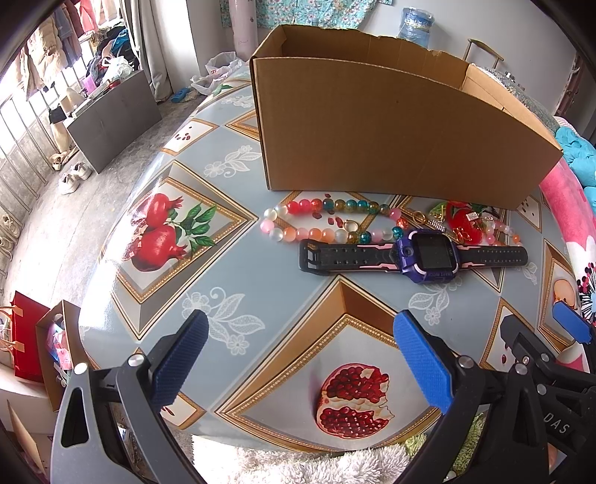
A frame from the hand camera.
[request] The purple-faced watch at (428, 255) and the spot at (282, 178): distance?
a. 0.176 metres
b. 0.351 metres
c. 0.248 metres
d. 0.125 metres
[reply] d.
[request] Distance, the round table at (242, 261) to the open cardboard box at (391, 130)?
a. 0.135 metres
b. 0.268 metres
c. 0.068 metres
[reply] a.
[request] Which is nearest the camera out of the open cardboard box at (391, 130) and the round table at (242, 261)?
a. the open cardboard box
b. the round table
[reply] a.
[request] Estimate the distance between the camera and the purple-faced watch at (428, 255).
a. 0.144 metres
b. 0.624 metres
c. 0.300 metres
[reply] a.
[request] Checking: how far is the spot at (264, 330) from my camera right now?
a. 0.136 metres
b. 0.293 metres
c. 0.063 metres
[reply] a.
[request] In this image, which is closer: the spot at (125, 159) or the spot at (282, 178)?
a. the spot at (125, 159)
b. the spot at (282, 178)
[reply] b.
